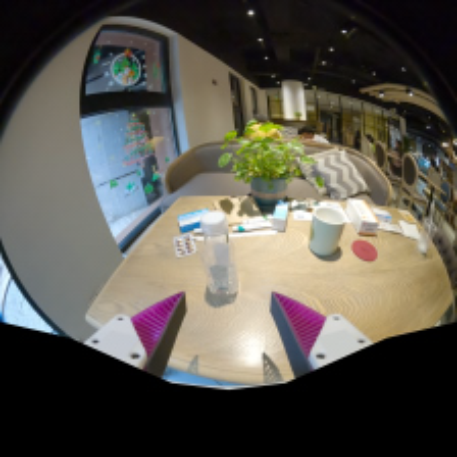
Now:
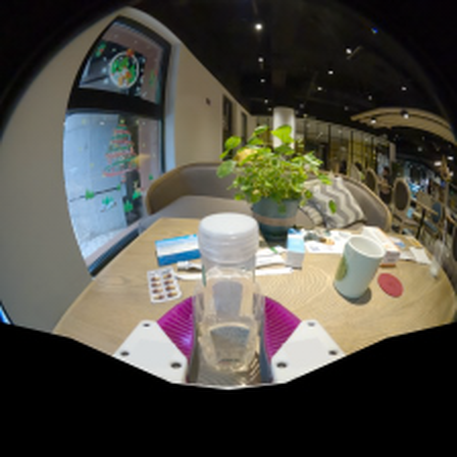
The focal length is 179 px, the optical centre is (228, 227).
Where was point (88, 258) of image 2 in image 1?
[117, 236]
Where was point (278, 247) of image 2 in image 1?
[269, 215]
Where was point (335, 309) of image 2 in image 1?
[304, 261]
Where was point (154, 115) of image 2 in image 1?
[163, 103]
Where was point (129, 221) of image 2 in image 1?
[149, 200]
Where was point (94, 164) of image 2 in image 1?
[114, 156]
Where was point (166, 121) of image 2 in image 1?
[175, 107]
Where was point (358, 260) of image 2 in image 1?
[320, 226]
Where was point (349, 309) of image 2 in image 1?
[316, 263]
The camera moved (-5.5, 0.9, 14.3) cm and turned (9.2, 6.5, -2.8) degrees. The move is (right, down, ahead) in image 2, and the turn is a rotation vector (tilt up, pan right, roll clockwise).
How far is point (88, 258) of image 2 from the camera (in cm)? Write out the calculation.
Match in image 1: (117, 236)
Lens distortion: too large to triangulate
Depth: about 81.1 cm
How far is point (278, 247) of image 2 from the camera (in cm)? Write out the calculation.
Match in image 1: (269, 215)
Lens distortion: small
With the camera's turn undone = (269, 215) rotated by (-9.2, -6.5, 2.8) degrees = (248, 245)
Shift in x = 248 - 278 = -30 px
Pixels from centre = 248 - 228 = 20 px
Depth = (focal length * move right - pixels from centre * move ahead) / shift = (179 * (-5.5) - 20 * 14.3) / (-30) = (-984.5 - 286) / (-30) = -1270.5 / (-30) = 42.4 cm
